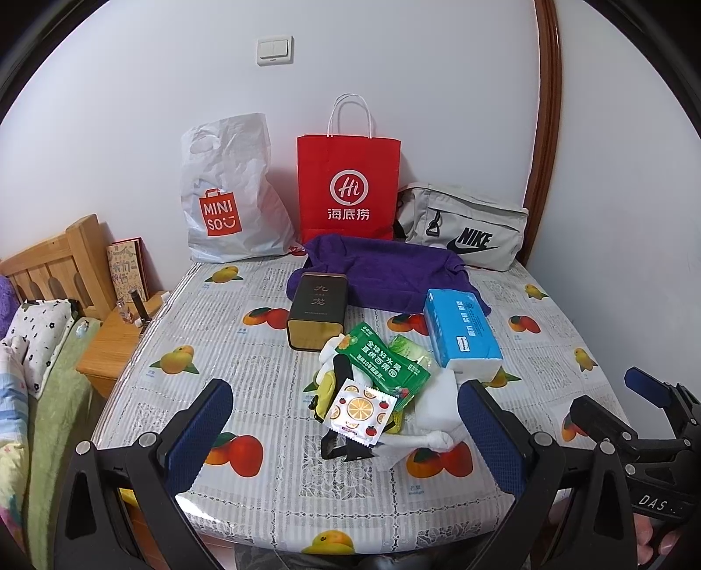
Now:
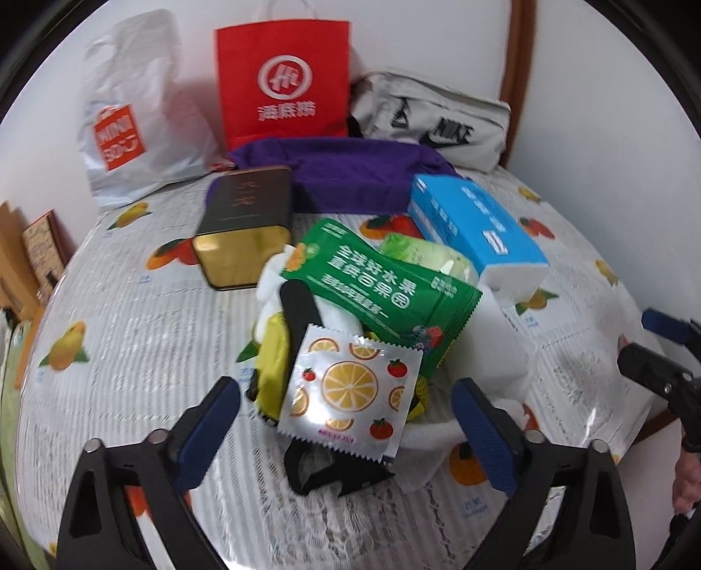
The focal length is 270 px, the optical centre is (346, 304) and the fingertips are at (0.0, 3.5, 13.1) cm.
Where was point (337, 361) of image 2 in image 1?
[356, 396]
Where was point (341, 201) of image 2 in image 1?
[377, 302]
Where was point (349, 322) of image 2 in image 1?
[366, 380]
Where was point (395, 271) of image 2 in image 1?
[392, 358]
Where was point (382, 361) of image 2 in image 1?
[377, 400]
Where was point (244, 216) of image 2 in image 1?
[317, 313]
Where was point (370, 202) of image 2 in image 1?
[397, 304]
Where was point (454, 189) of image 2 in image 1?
[451, 302]
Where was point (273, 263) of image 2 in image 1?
[331, 342]
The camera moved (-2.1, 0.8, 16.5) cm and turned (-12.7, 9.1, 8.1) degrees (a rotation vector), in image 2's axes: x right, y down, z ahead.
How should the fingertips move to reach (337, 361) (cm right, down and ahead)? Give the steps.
Match in image 1: (356, 396)
Lens distortion: too large to triangulate
Depth by eye ≈ 13.9 cm
Right of the camera = (x − centre x) × depth / focal length = (337 − 346) × 13.9 / 270 = -0.5 cm
Down from the camera = (y − centre y) × depth / focal length = (361 − 304) × 13.9 / 270 = 2.9 cm
Offset = (right, down, depth) − fingertips = (-0.5, 2.9, 13.9) − (0.0, 3.5, 13.1) = (-0.5, -0.6, 0.8) cm
If I closed now, would that point be between the fingertips? maybe
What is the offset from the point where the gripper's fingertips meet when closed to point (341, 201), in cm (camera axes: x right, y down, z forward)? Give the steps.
Match in image 1: (377, 302)
Lens distortion: too large to triangulate
Depth by eye ≈ 29.4 cm
Right of the camera ≈ -0.6 cm
Down from the camera ≈ -11.9 cm
Offset = (right, down, depth) − fingertips = (-0.6, -11.9, 29.4) − (0.0, 3.5, 13.1) = (-0.6, -15.4, 16.3) cm
If I closed now, would that point be between the fingertips? no
